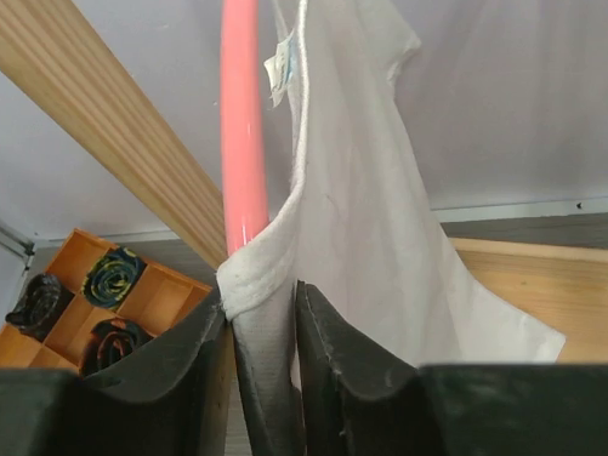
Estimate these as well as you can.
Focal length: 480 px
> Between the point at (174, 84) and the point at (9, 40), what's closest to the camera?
the point at (9, 40)
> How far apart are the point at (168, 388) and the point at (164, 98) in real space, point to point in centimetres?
approx. 49.1 centimeters
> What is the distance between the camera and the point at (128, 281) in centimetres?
approx. 65.3 centimeters
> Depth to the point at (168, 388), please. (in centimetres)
approx. 6.4 centimeters
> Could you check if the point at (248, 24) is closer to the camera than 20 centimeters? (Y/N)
Y
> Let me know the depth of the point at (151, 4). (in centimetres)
approx. 41.3 centimeters
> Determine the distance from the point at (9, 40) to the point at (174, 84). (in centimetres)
approx. 31.4 centimeters
